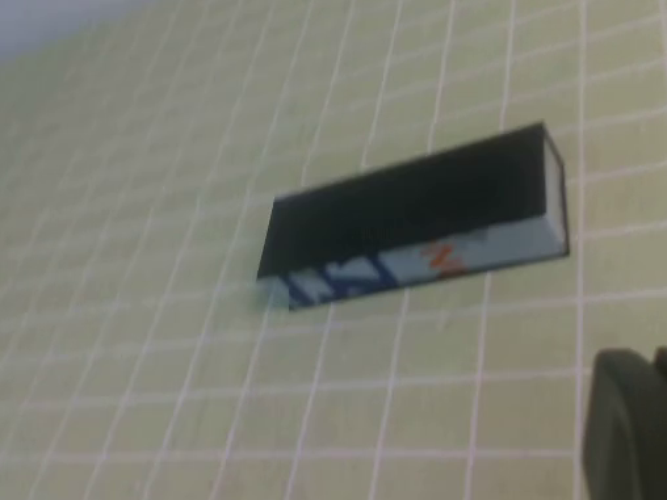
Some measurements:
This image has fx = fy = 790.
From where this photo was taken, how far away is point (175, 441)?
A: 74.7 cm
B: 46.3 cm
B
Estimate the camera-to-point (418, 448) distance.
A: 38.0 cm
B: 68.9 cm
A
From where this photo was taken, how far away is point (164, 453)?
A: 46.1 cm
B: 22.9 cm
A
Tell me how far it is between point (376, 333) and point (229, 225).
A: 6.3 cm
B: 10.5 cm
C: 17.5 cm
C
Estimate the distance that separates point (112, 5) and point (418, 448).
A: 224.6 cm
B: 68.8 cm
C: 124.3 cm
B
